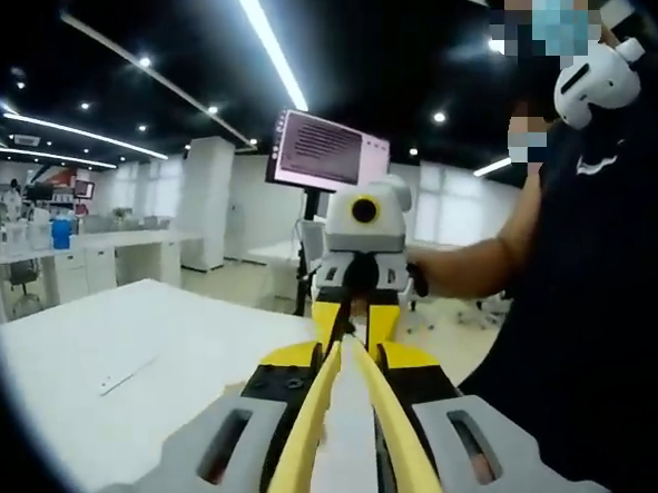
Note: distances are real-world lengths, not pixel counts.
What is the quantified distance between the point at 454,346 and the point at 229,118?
4685 mm

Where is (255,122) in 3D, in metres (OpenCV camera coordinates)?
(-1.348, -2.184, 3.647)

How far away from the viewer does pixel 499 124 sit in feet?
8.230

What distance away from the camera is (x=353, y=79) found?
7.699 feet

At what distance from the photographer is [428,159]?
459.3 centimetres

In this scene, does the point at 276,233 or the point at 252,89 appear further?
the point at 276,233

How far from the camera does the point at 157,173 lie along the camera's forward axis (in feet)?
14.695

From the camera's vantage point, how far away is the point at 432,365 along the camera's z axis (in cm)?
7.8

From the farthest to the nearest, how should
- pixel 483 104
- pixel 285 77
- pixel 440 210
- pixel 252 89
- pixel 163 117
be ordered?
pixel 440 210 > pixel 163 117 > pixel 252 89 > pixel 483 104 > pixel 285 77

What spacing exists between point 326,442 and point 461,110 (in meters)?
3.677

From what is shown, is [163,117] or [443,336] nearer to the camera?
[443,336]

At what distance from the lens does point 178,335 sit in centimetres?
61.3

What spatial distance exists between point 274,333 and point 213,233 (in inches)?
159.71

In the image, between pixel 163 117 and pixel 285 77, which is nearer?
pixel 285 77

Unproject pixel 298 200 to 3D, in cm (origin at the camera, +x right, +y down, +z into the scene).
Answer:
(-62.9, -94.4, 480.6)

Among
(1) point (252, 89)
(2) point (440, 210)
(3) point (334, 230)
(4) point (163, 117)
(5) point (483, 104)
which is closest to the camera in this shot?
(3) point (334, 230)

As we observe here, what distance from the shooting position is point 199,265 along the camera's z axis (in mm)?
3957

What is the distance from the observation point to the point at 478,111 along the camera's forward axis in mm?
2421

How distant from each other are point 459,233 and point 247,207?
15.212 feet

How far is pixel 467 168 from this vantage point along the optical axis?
4.487m

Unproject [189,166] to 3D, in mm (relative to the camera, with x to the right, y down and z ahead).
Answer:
(-2864, -1597, 3988)

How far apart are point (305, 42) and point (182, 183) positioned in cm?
371.0

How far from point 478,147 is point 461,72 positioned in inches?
85.21
